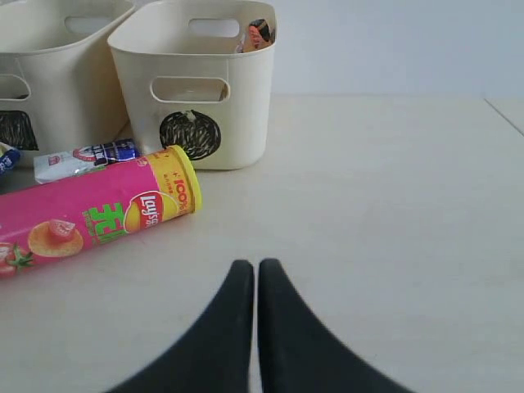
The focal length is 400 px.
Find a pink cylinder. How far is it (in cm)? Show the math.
Position in the image: (89, 217)
Edge pixels: (81, 175), (103, 243)
Span in the image = sqrt((103 - 81)^2 + (243 - 175)^2) = 71 px
Physical span: about 6.4 cm
Distance from the camera = focal length * physical span / span in the image = 400 * 6.4 / 71 = 36.1 cm
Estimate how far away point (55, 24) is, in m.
0.610
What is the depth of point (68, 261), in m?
0.365
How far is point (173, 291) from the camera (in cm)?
33.8
